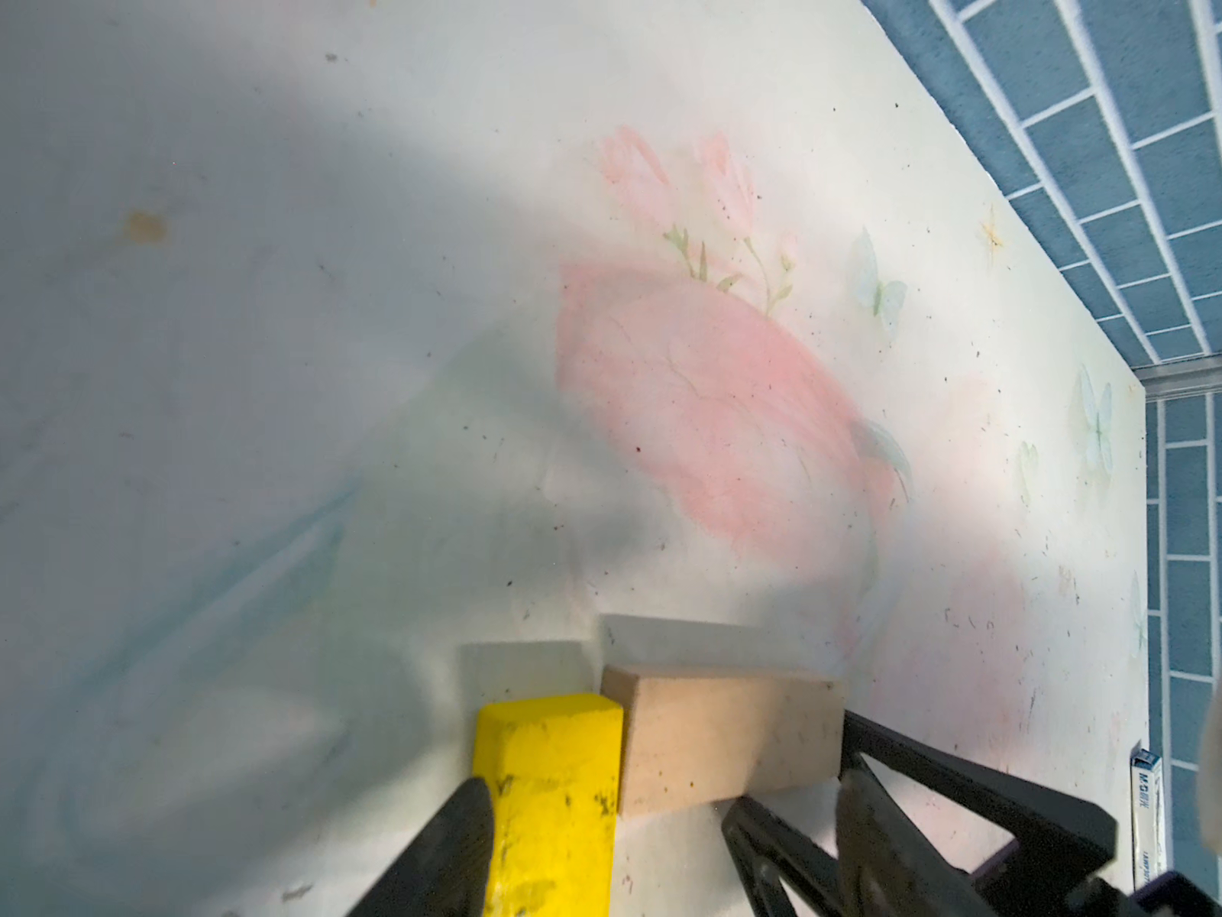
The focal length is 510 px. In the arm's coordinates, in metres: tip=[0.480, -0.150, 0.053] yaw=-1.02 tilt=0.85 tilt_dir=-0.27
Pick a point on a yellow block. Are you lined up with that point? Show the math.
Yellow block: at (551, 793)
Going straight down, the gripper lands at: (592, 740)
Offset right in the picture ~ -0.010 m
Offset up in the picture ~ -0.008 m
Picture right, in the arm's axes = (cos(yaw), sin(yaw)) = (cos(-1.02), sin(-1.02)) = (0.523, -0.852)
Picture up, in the arm's axes = (-sin(yaw), cos(yaw)) = (0.852, 0.523)
Move = offset right * picture right + offset up * picture up = -0.010 * (0.523, -0.852) + (-0.008) * (0.852, 0.523) = (-0.012, 0.004) m
Goal = tip + move = (0.480, -0.150) + (-0.012, 0.004) = (0.468, -0.146) m
Distance to move = sqrt((-0.012)**2 + 0.004**2) = 0.013 m
Lined up (within 0.02 m)? 0.013 < 0.02, so yes
